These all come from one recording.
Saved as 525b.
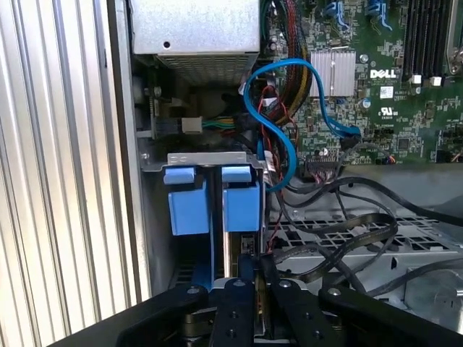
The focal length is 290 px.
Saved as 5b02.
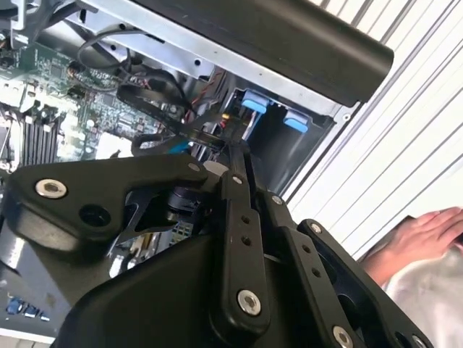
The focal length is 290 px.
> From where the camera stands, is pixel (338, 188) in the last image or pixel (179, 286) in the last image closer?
Pixel (179, 286) in the last image.
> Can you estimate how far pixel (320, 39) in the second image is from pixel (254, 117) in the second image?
2.8 inches.
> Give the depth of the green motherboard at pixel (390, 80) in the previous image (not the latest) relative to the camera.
11.4 inches.
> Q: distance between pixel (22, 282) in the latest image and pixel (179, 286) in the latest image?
1.5 inches.
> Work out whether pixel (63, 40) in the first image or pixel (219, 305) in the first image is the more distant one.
Pixel (63, 40) in the first image.
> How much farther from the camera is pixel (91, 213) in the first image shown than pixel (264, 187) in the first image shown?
6.2 inches.
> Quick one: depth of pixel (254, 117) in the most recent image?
8.3 inches.
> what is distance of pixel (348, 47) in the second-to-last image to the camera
11.1 inches.
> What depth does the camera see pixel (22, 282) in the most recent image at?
2.7 inches.
